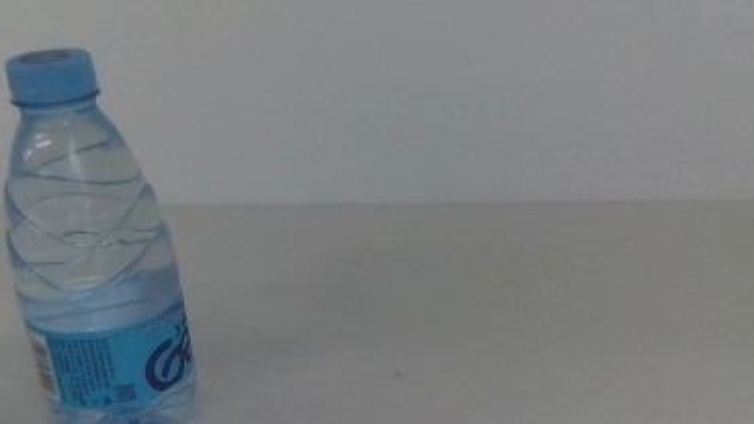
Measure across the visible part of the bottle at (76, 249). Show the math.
True size: about 6.1 cm
Edges: (14, 263), (168, 230)
Size in pixels = sqrt((168 - 14)^2 + (263 - 230)^2) = 157 px
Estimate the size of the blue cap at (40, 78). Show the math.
True size: about 3.0 cm
Edges: (8, 84), (93, 69)
Size in pixels = sqrt((93 - 8)^2 + (84 - 69)^2) = 86 px
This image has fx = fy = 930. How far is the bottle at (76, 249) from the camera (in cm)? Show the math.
Distance = focal length * true size / size in pixels = 930 * 6.1 / 157 = 36.1 cm
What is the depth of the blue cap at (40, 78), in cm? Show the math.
Distance = focal length * true size / size in pixels = 930 * 3.0 / 86 = 32.4 cm
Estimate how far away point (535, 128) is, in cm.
62.3
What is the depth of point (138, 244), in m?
0.373
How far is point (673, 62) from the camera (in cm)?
59.7
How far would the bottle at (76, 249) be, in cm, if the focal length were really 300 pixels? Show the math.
Distance = focal length * true size / size in pixels = 300 * 6.1 / 157 = 11.7 cm
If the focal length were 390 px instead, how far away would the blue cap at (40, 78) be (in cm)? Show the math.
Distance = focal length * true size / size in pixels = 390 * 3.0 / 86 = 13.6 cm
